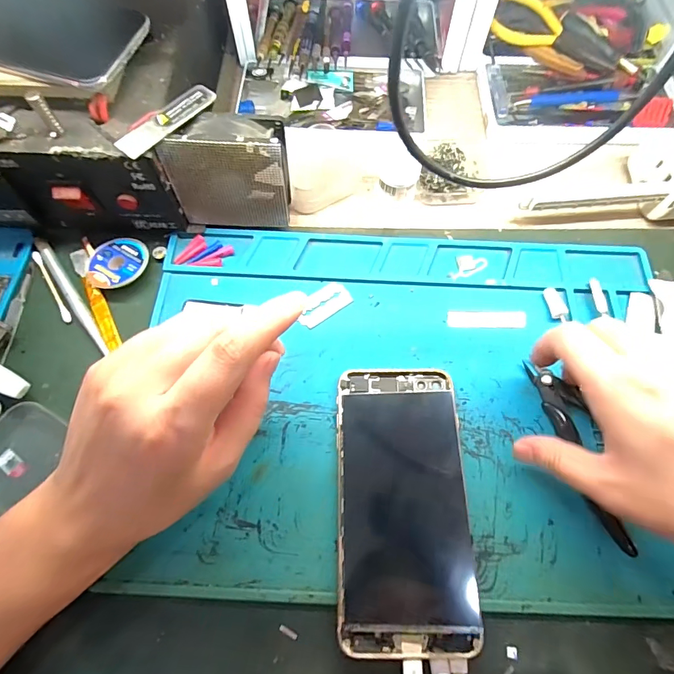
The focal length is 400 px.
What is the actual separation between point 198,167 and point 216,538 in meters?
0.238

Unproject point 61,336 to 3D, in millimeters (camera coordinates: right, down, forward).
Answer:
(-197, -1, 291)

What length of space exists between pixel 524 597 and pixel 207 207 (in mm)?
329

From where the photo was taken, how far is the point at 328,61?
1.222ft

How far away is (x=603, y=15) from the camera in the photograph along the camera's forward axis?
39.8 cm

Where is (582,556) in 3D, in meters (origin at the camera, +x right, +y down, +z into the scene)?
(0.146, 0.130, 0.241)

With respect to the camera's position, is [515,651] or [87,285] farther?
[87,285]

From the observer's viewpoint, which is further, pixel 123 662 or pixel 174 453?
pixel 123 662

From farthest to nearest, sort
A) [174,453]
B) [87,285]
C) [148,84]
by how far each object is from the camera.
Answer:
[87,285], [148,84], [174,453]

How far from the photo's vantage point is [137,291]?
0.304 m

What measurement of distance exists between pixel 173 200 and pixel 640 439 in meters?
0.311

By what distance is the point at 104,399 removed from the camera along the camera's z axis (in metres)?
0.173

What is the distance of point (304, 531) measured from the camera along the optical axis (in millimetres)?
246

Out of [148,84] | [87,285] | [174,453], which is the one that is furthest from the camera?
[87,285]

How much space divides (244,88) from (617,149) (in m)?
0.349

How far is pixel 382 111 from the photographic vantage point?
378mm

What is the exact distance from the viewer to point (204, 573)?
0.237 metres

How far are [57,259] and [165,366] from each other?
20.5cm

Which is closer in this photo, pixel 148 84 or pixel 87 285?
pixel 148 84

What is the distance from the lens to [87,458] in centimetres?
18.1

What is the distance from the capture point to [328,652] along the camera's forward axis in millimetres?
224

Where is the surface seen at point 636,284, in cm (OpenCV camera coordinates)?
(22.9, -4.0, 30.3)

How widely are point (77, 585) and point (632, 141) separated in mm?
498
